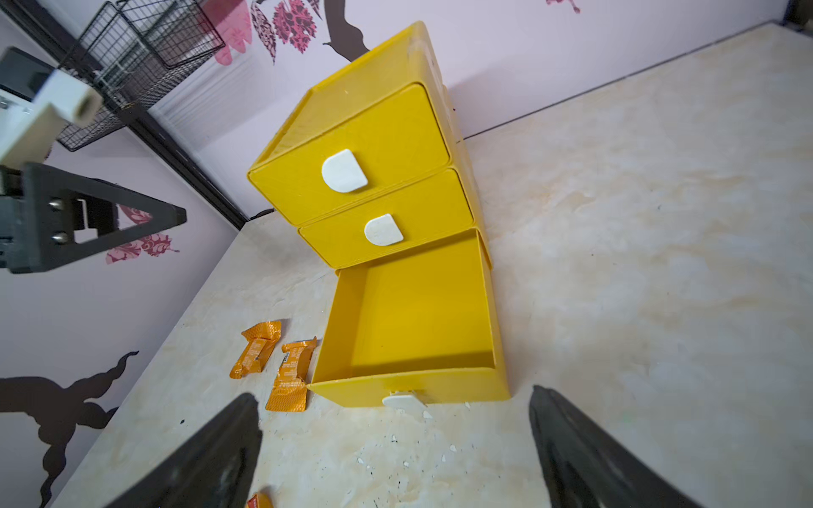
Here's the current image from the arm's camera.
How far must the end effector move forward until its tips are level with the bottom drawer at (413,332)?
0.203 m

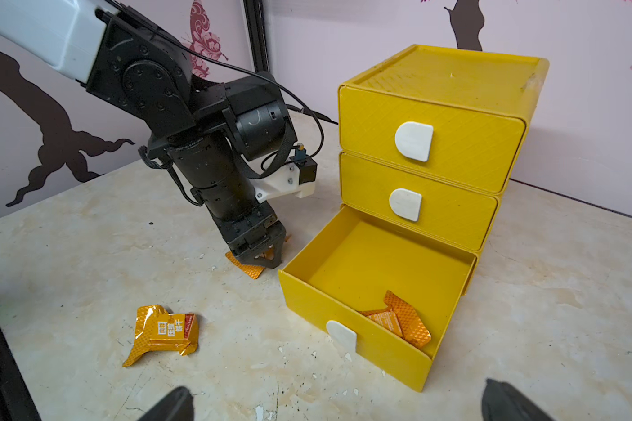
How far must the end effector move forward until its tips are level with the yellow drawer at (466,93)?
0.277 m

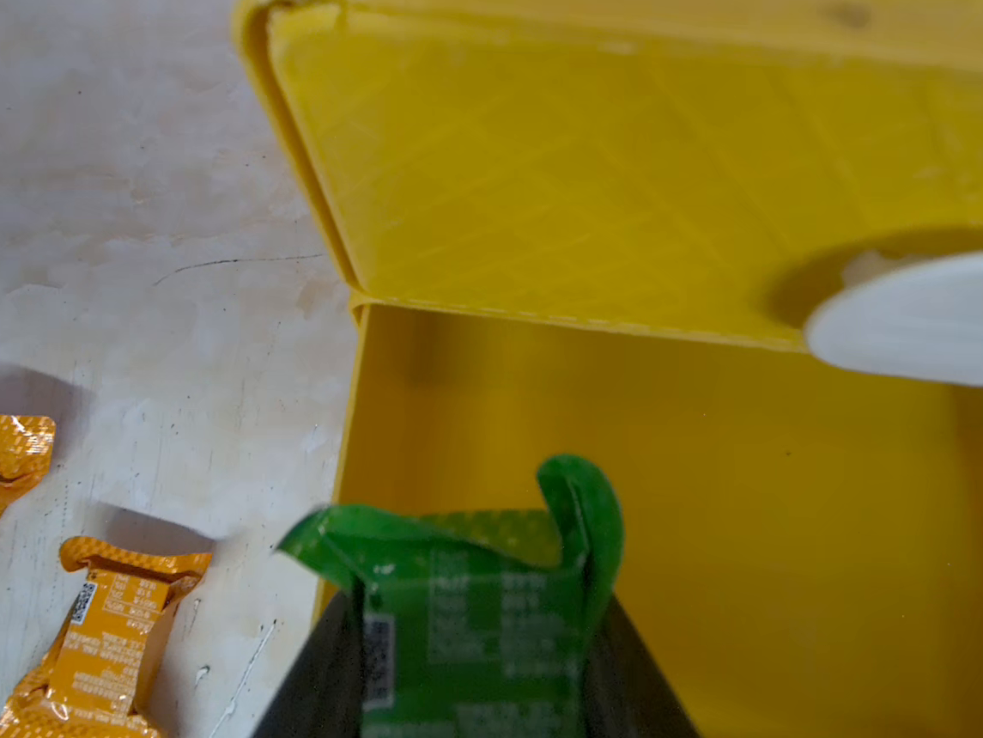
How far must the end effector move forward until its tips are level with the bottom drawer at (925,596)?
0.052 m

